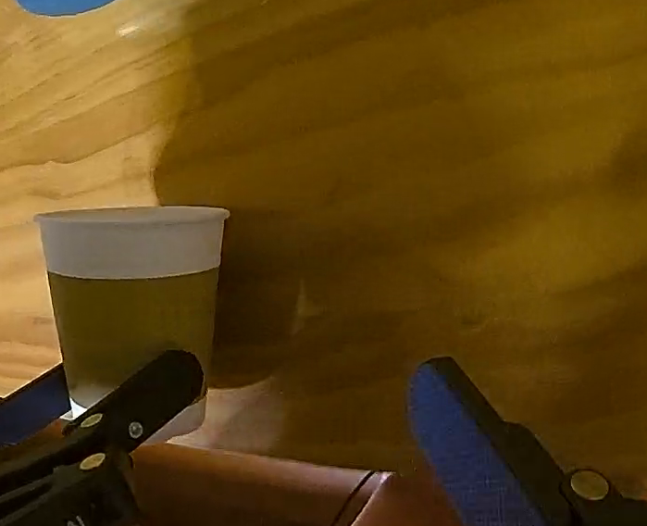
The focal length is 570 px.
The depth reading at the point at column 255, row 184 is 217 mm.
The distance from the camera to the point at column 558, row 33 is 161 mm.
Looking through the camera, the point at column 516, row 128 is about 172 mm away.
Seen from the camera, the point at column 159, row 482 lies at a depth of 1229 mm.
